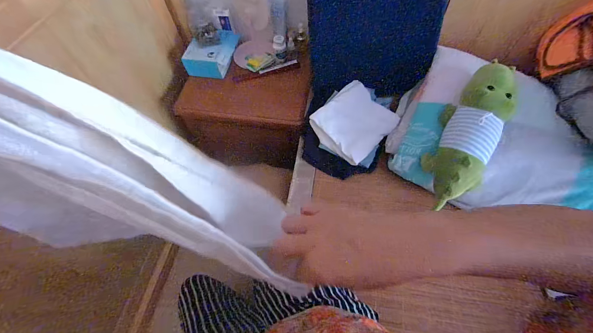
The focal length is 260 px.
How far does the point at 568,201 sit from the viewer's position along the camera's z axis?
25.03 inches

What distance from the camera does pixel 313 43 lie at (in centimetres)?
86.0

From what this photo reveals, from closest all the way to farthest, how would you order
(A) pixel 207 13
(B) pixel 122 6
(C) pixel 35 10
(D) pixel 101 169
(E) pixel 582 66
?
(D) pixel 101 169 → (C) pixel 35 10 → (E) pixel 582 66 → (B) pixel 122 6 → (A) pixel 207 13

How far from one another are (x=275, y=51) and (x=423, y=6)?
528 millimetres

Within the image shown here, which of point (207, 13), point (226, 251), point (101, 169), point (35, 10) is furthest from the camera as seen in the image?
point (207, 13)

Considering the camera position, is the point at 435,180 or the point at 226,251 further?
the point at 435,180

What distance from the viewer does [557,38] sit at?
69.7cm

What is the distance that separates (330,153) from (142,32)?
785 mm

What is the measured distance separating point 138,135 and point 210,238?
0.11m

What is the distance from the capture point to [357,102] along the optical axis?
833 millimetres

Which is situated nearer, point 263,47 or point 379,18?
point 379,18

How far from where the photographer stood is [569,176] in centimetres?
62.1

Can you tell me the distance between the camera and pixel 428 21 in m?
0.74

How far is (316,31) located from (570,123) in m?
0.74

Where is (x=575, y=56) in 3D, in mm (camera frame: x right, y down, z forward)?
(719, -285, 658)

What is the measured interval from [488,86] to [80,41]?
1056mm

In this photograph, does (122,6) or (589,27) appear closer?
(589,27)

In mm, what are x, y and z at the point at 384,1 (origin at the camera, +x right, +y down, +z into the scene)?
(263, -492, 759)

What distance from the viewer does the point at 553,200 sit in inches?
25.51

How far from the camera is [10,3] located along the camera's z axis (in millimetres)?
529

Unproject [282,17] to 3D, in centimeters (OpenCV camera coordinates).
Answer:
(-5.4, -56.2, 96.3)

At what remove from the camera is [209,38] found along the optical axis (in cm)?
98.8

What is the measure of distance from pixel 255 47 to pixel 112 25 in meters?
0.46
